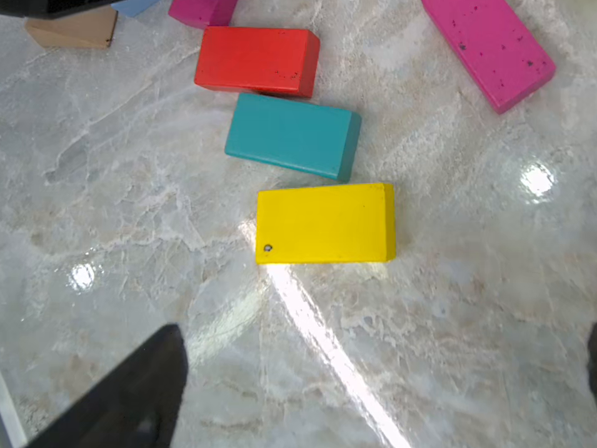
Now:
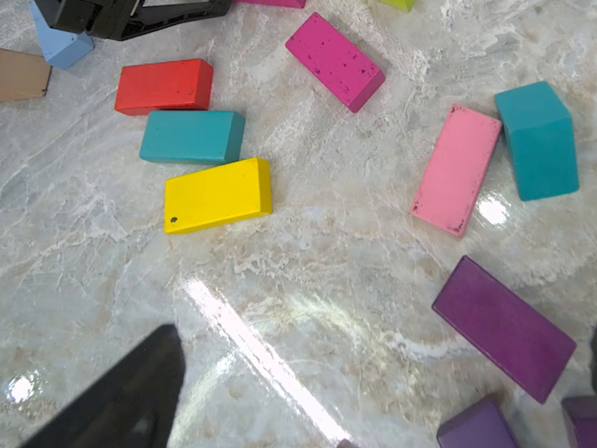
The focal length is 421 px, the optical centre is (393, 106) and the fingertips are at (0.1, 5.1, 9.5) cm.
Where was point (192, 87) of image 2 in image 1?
[296, 69]
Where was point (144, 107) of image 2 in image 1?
[231, 86]
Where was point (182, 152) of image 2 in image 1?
[280, 157]
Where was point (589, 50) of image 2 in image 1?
out of view
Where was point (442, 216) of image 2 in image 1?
out of view
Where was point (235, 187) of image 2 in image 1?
[353, 221]
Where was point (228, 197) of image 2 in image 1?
[342, 233]
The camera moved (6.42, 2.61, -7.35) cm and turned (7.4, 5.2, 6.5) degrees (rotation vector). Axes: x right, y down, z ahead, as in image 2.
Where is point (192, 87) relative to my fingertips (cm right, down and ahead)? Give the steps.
Match in image 1: (296, 69)
Lens distortion: small
With the camera's turn undone = (296, 69) rotated by (-7.4, -5.2, -6.5) degrees = (254, 137)
Shift in x = 254 - 192 = 62 px
Pixels from centre = 254 - 393 = -139 px
Depth = (focal length * move right - pixels from centre * move ahead) / shift = (421 * 6.42 - (-139) * (-7.35)) / 62 = (2702.82 - 1021.65) / 62 = 1681.17 / 62 = 27.1 cm
Right of the camera = (x - centre x) * depth / focal length = (192 - 393) * 27.1 / 421 = -12.9 cm
Down from the camera = (y - centre y) * depth / focal length = (87 - 106) * 27.1 / 421 = -1.2 cm
From the fingertips = (right, down, depth) - fingertips = (-12.9, -1.2, 27.1) - (0.1, 5.1, 9.5) = (-13.0, -6.3, 17.6) cm
If I closed now, would that point be between the fingertips? no
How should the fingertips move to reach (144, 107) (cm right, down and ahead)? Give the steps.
Match in image 1: (231, 86)
Lens distortion: small
With the camera's turn undone = (231, 86) rotated by (-7.4, -5.2, -6.5) degrees = (186, 162)
Shift in y = 162 - 107 = 55 px
Pixels from centre = 162 - 106 = 56 px
Depth = (focal length * move down - pixels from centre * move ahead) / shift = (421 * 2.61 - 56 * (-7.35)) / 55 = (1098.81 - (-411.6)) / 55 = 1510.41 / 55 = 27.5 cm
Right of the camera = (x - centre x) * depth / focal length = (144 - 393) * 27.5 / 421 = -16.3 cm
Down from the camera = (y - centre y) * depth / focal length = (107 - 106) * 27.5 / 421 = 0.1 cm
From the fingertips = (right, down, depth) - fingertips = (-16.3, 0.1, 27.5) - (0.1, 5.1, 9.5) = (-16.4, -5.0, 18.0) cm
If I closed now, would that point be between the fingertips? no
